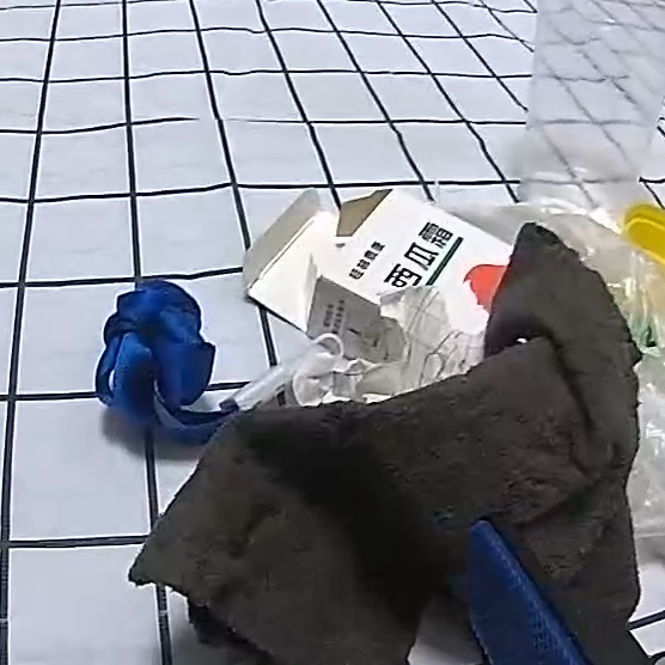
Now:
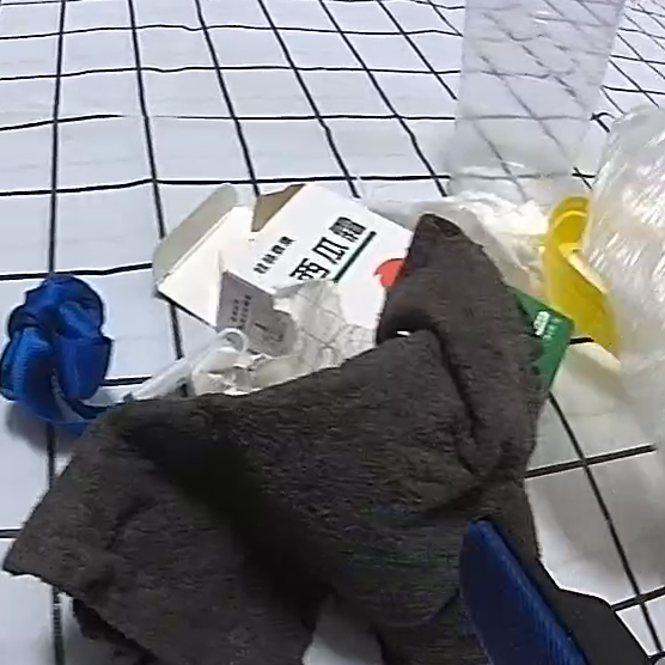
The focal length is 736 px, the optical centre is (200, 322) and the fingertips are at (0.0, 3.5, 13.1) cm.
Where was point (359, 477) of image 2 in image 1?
[481, 480]
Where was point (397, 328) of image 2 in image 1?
[514, 335]
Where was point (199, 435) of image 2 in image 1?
[330, 442]
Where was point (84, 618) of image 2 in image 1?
[202, 625]
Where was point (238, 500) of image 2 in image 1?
[362, 505]
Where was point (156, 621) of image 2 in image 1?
[276, 625]
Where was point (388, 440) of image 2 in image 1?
[509, 445]
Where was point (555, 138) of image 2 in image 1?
[617, 143]
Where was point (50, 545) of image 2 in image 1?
[182, 553]
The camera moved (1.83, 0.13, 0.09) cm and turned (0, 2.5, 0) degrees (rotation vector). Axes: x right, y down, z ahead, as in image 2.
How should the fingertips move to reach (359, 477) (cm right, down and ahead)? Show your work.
Match in image 1: (481, 480)
Lens distortion: too large to triangulate
Depth by eye: about 13.0 cm
Right of the camera = (x - centre x) * depth / focal length = (359 - 200) * 13.0 / 736 = 2.8 cm
Down from the camera = (y - centre y) * depth / focal length = (477 - 322) * 13.0 / 736 = 2.7 cm
Offset = (right, down, depth) - fingertips = (2.8, 2.7, 13.0) - (0.0, 3.5, 13.1) = (2.8, -0.8, -0.1) cm
If I closed now, would that point be between the fingertips? maybe
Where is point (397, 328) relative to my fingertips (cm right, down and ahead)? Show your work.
Match in image 1: (514, 335)
Lens distortion: too large to triangulate
Depth by eye: about 14.4 cm
Right of the camera = (x - centre x) * depth / focal length = (397 - 200) * 14.4 / 736 = 3.9 cm
Down from the camera = (y - centre y) * depth / focal length = (328 - 322) * 14.4 / 736 = 0.1 cm
Offset = (right, down, depth) - fingertips = (3.9, 0.1, 14.4) - (0.0, 3.5, 13.1) = (3.9, -3.4, 1.3) cm
If I closed now, would that point be between the fingertips? no
